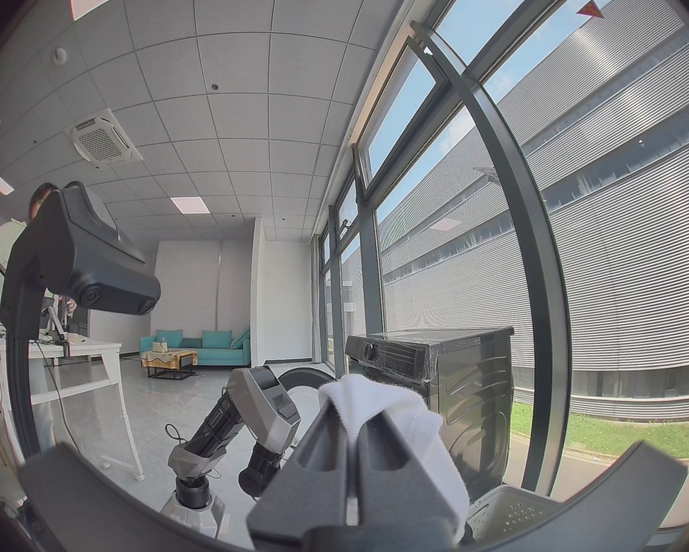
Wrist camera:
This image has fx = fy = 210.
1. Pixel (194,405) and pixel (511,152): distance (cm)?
Around 367.8 cm.
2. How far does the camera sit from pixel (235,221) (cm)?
Around 440.1 cm.
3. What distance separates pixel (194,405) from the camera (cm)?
Around 211.1 cm.
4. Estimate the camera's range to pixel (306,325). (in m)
Around 5.384 m.
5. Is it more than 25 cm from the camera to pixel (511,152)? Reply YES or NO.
YES.
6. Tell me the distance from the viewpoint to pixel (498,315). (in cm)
Around 73.9 cm.
